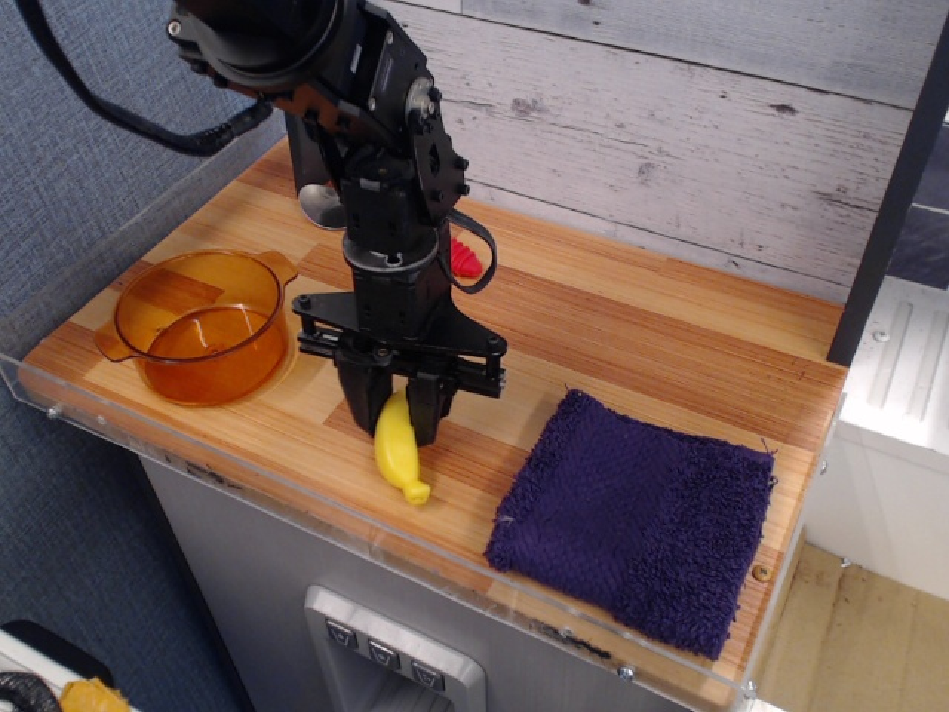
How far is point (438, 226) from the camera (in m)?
0.364
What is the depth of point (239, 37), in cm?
24.8
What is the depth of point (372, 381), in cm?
43.0
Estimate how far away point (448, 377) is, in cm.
41.1
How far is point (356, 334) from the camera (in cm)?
41.6
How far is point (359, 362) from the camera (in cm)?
41.2
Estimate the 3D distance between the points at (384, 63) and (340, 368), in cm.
16.5
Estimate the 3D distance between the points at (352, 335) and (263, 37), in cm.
18.9
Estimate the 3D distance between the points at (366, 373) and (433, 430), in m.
0.042
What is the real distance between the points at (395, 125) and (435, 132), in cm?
3.0
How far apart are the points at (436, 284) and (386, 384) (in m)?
0.070
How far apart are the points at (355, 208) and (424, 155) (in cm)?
4.1
